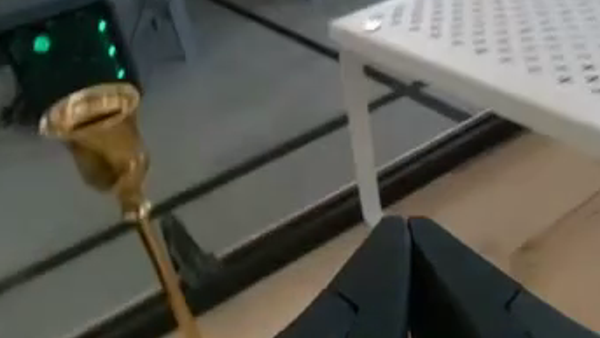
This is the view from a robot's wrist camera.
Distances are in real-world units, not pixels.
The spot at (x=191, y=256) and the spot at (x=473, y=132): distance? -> 0.256 m
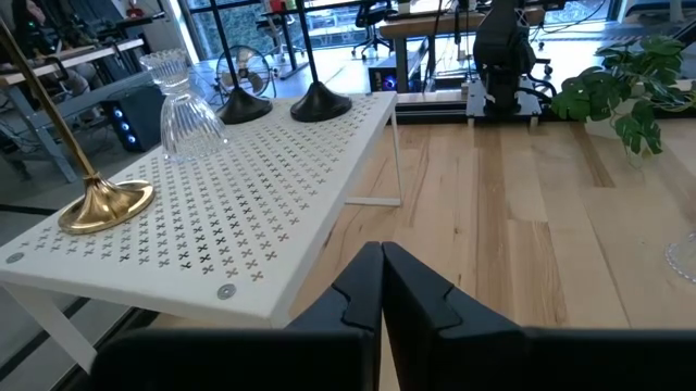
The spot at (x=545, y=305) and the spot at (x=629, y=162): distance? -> 0.316 m
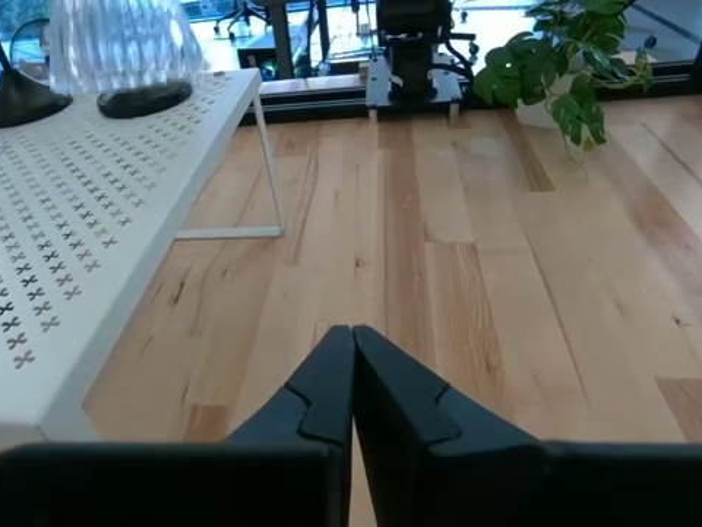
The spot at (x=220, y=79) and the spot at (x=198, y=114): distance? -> 0.069 m
